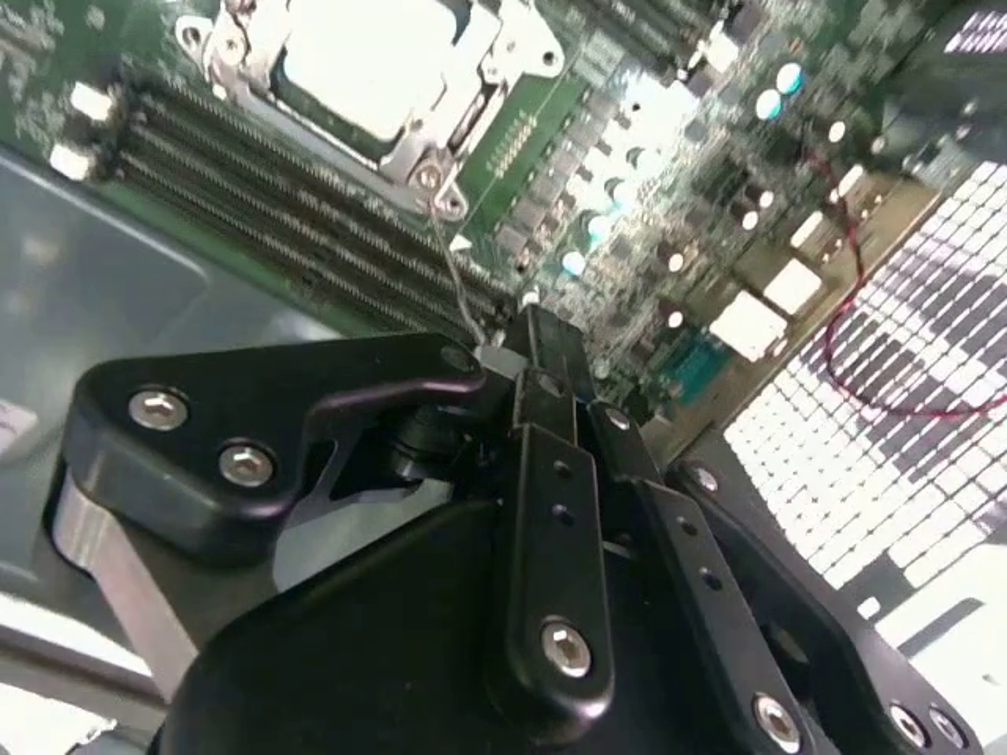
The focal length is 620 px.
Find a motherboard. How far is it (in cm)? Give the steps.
Pixel: (403, 164)
Opposite edges: (126, 210), (924, 210)
Span in pixels = 924 − 126 = 798 px
Physical span ≈ 26.2 cm
Distance from the camera = focal length × physical span ÷ span in pixels = 620 × 26.2 ÷ 798 = 20.4 cm
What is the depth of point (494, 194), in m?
0.217
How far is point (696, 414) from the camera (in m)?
0.237
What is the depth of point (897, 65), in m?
0.203
